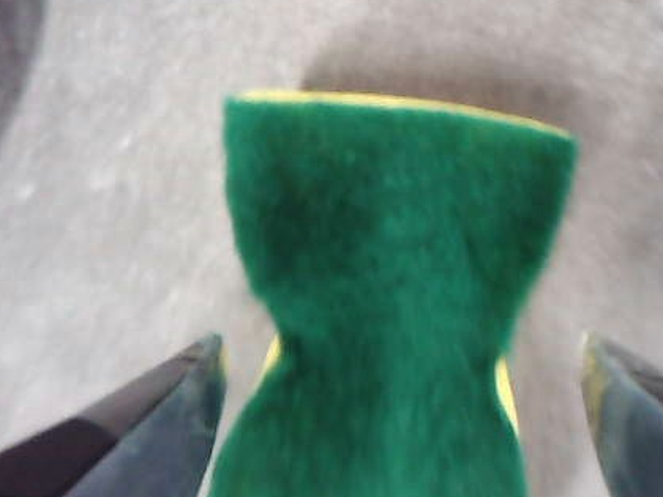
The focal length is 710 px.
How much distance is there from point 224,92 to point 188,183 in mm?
24

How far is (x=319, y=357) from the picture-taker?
0.476ft

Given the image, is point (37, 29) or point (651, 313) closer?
point (651, 313)

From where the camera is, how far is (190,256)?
178 mm

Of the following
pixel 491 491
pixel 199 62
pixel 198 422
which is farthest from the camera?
pixel 199 62

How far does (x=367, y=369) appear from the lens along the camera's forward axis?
0.449ft

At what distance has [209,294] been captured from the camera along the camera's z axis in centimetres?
17.8

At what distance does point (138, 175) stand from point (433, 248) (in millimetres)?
84

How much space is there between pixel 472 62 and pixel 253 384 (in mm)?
93

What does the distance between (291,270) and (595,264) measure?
0.071 metres

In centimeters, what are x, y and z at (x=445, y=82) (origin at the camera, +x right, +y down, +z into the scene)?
(2.6, -3.8, 16.2)

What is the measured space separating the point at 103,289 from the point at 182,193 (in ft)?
0.103

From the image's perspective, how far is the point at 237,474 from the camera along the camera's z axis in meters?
0.148

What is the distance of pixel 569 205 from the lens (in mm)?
159

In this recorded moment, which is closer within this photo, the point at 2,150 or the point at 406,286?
the point at 406,286

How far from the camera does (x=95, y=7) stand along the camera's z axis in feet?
0.582

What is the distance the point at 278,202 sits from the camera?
13.7cm

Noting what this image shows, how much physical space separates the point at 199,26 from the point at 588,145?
0.315 ft

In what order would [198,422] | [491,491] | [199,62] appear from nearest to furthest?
[198,422]
[491,491]
[199,62]

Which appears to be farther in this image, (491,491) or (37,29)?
(37,29)

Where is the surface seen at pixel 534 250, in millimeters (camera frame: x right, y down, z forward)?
(39, 0, 135)

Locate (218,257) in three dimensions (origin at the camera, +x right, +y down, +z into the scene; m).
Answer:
(-0.027, 0.002, 0.177)

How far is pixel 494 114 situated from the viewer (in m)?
0.160
